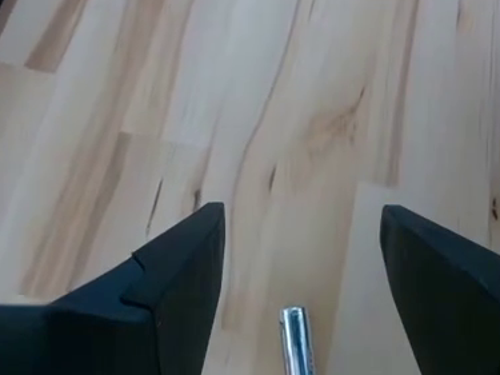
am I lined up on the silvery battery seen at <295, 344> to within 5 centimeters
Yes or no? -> No.
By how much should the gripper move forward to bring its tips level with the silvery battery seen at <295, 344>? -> 6.2 centimeters more.
